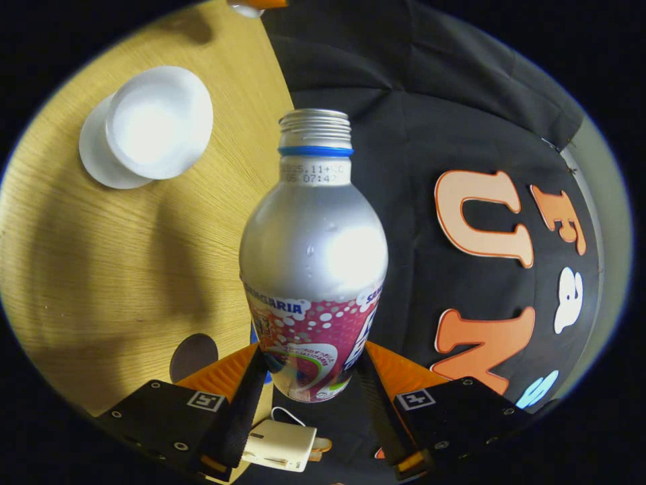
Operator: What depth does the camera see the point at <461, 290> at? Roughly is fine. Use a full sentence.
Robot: The point at <461, 290> appears at a camera distance of 417 mm.
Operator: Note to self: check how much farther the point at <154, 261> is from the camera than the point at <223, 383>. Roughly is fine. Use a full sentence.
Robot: The extra depth of the point at <154, 261> over the point at <223, 383> is 112 mm.
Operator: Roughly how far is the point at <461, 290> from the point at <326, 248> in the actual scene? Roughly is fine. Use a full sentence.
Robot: The actual distance between the point at <461, 290> and the point at <326, 248> is close to 490 mm.
